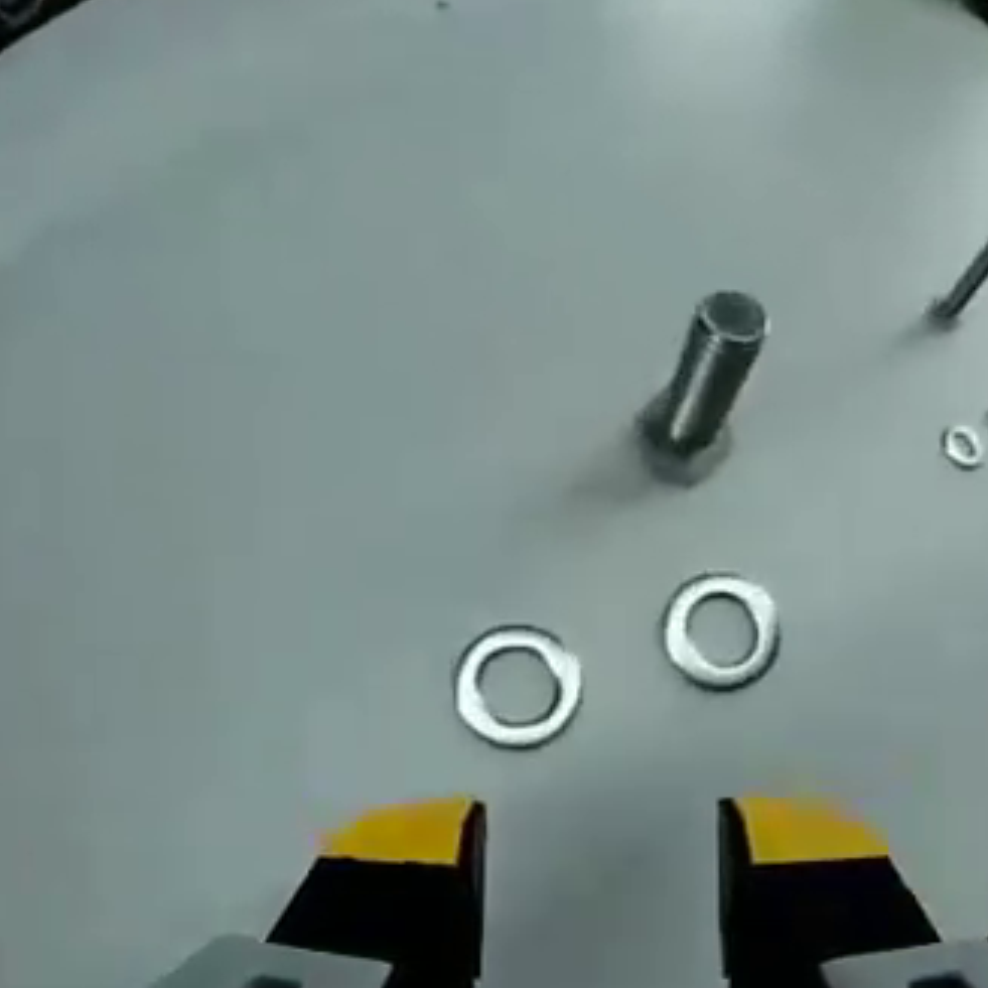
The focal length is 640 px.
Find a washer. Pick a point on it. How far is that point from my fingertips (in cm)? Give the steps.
Where the fingertips would meet: at (577, 766), depth ≈ 12.4 cm
Washer: at (506, 642), depth ≈ 18.3 cm
Forward = object depth − fingertip depth = 18.3 − 12.4 = 5.9 cm
Right of the fingertips ≈ -2.2 cm
Down from the fingertips ≈ -1.5 cm
Straight-line distance = √(forward² + right² + down²) = √(5.9² + (-2.2)² + (-1.5)²) = 6.5 cm
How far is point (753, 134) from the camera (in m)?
0.293
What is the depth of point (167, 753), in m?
0.159
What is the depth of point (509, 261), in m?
0.239
